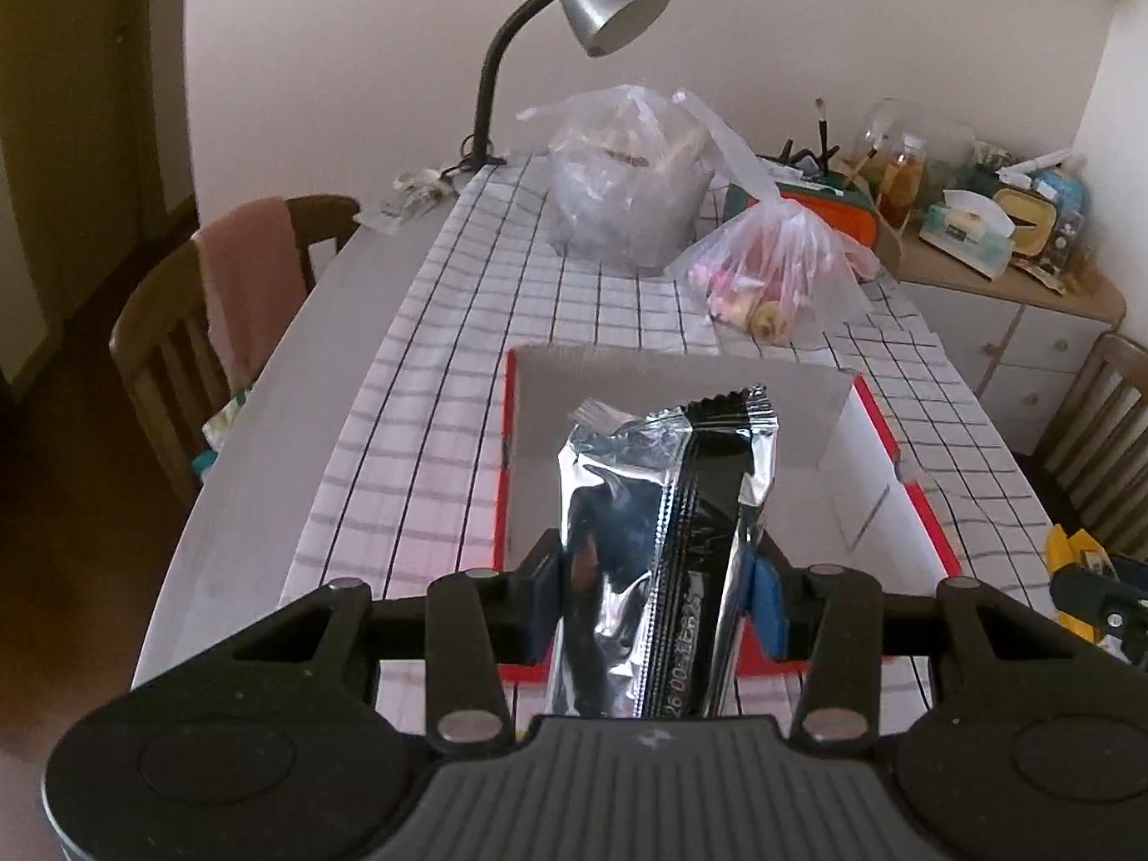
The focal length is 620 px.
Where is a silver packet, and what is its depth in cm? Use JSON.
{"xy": [662, 498], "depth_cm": 12.0}
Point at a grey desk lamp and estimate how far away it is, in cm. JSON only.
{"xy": [611, 2], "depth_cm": 63.7}
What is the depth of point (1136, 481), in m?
0.911
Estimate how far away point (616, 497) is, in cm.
12.5
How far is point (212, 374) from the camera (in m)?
0.696
